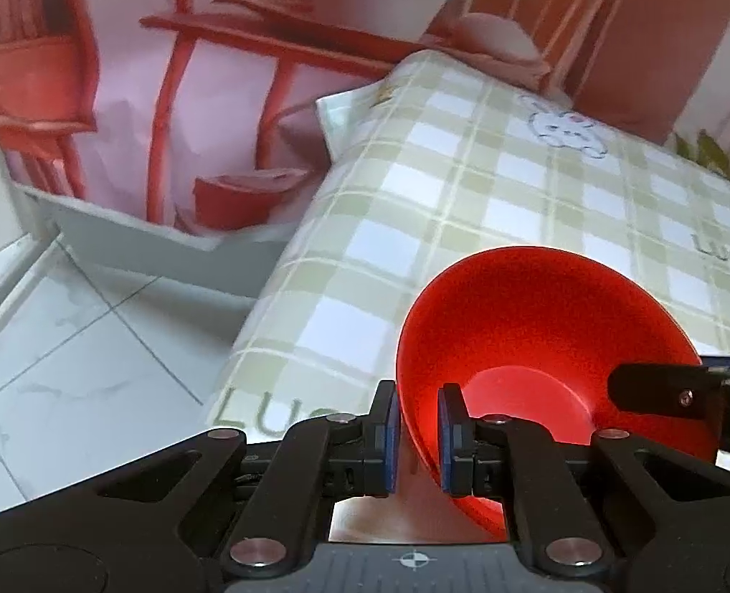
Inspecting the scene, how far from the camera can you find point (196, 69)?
51.8 cm

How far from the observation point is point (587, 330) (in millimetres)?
204

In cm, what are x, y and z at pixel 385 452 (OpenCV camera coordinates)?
(0.4, 3.0, 10.2)

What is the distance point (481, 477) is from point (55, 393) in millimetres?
754

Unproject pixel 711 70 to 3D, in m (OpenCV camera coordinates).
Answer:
(0.325, -0.211, 0.400)

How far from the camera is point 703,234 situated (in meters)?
0.35

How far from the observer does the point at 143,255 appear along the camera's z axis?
27.58 inches

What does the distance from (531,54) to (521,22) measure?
0.04 meters

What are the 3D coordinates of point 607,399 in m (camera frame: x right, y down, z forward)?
(0.096, 0.043, 0.200)

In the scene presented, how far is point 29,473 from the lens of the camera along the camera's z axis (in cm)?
59.1

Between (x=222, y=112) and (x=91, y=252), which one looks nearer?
(x=222, y=112)

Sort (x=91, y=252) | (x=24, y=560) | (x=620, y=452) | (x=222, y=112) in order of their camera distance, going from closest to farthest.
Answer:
(x=24, y=560) → (x=620, y=452) → (x=222, y=112) → (x=91, y=252)

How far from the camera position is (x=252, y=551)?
61mm

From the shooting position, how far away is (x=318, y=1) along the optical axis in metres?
0.46

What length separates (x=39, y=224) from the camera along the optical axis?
2.488 ft

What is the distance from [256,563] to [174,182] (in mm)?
578

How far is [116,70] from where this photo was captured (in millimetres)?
515

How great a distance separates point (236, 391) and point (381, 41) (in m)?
0.40

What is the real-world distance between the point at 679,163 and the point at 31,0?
69.0 centimetres

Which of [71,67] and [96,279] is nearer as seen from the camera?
[71,67]

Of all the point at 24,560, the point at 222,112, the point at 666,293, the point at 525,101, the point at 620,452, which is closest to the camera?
the point at 24,560

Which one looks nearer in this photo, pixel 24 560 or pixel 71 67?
pixel 24 560

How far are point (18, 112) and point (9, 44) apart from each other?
0.10m
